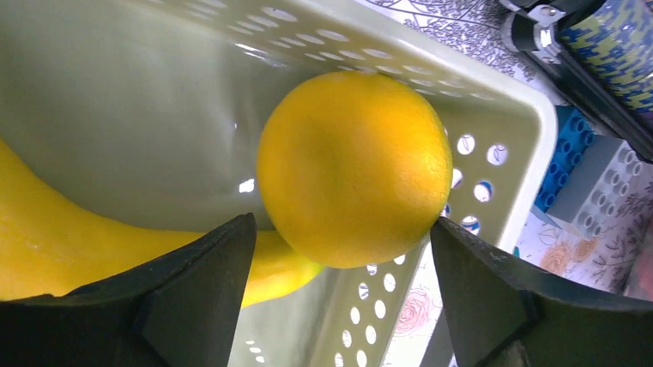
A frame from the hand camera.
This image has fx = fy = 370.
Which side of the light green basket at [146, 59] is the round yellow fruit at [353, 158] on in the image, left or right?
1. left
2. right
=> 2. right
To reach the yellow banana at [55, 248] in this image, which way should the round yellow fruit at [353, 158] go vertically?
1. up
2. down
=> 2. down
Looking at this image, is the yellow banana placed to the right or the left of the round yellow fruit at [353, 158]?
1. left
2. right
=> 1. left
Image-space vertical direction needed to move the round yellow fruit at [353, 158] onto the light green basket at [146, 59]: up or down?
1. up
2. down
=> 1. up
